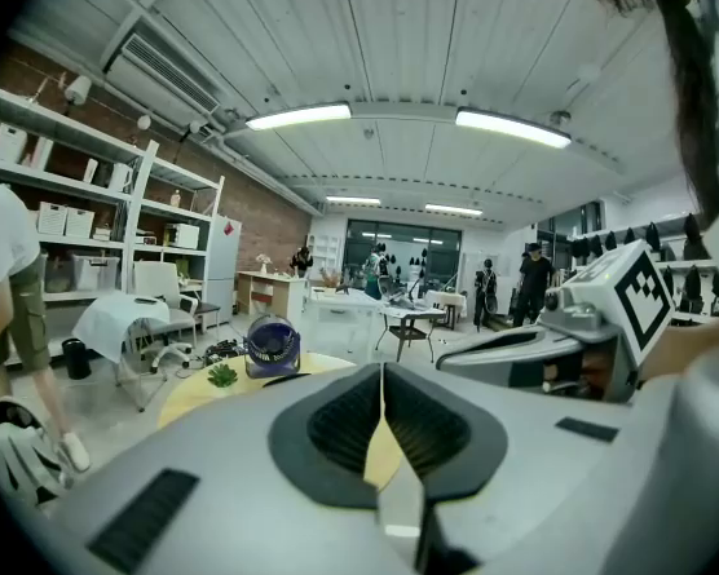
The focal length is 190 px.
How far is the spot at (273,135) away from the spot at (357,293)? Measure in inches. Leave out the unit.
105.1
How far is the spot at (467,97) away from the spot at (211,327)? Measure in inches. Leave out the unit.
160.4
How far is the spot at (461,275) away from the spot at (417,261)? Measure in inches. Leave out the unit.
47.1
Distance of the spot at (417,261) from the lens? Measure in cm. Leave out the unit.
437.5
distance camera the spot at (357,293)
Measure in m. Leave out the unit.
2.097
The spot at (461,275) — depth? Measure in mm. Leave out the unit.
4393
